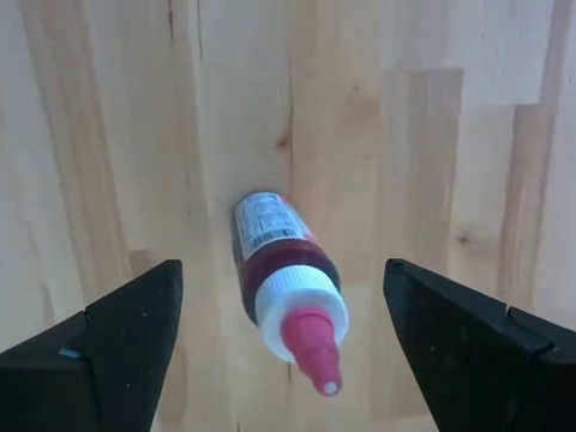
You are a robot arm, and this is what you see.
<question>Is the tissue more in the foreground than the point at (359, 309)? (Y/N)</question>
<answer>No tissue in this image</answer>
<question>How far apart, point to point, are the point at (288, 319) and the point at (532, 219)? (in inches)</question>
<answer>7.4</answer>
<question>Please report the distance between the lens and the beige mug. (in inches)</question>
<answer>Not in this picture</answer>
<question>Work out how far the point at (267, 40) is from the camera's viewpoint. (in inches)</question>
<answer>7.0</answer>
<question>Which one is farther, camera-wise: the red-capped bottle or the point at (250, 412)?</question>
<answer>point at (250, 412)</answer>
